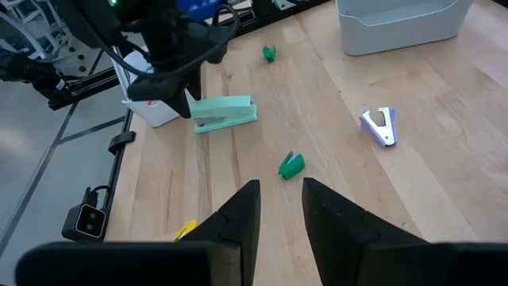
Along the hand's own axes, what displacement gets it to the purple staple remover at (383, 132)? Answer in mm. 158 millimetres right, 47 millimetres down, 225 millimetres forward
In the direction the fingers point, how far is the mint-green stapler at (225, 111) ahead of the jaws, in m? 0.321 metres
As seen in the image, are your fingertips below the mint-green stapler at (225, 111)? yes
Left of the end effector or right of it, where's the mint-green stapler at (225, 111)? left
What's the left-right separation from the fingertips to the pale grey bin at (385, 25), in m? 0.195 metres right
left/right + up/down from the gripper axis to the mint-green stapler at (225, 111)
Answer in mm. 61 millimetres left, 42 millimetres down
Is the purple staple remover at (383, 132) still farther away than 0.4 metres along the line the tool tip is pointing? no
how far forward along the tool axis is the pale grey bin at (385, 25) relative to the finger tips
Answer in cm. 34.9 centimetres
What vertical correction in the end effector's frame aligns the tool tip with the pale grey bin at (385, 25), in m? 0.091 metres up
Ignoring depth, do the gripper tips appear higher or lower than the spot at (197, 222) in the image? higher
